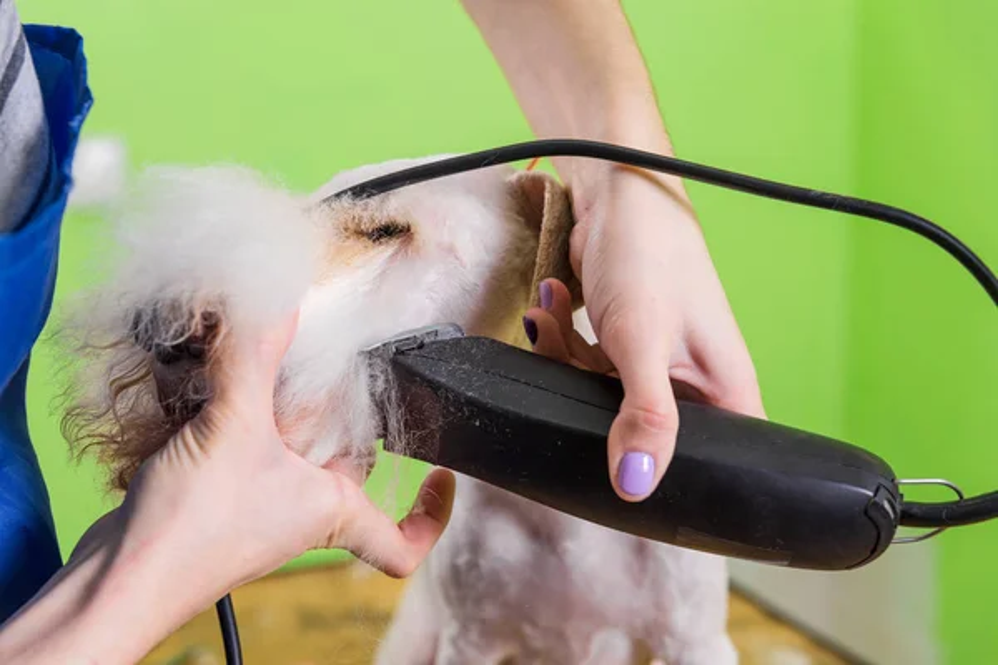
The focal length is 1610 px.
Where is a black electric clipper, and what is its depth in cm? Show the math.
Location: (697, 486)
Edge pixels: (368, 351), (892, 531)
Size in the image = √((892 - 368)² + (531 - 351)²) = 554 px
Physical size ≈ 18.0 cm
Depth = focal length × physical size / size in the image = 1610 × 18.0 / 554 = 52.3 cm
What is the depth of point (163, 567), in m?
0.469
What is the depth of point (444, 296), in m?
0.608
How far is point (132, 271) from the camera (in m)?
0.499
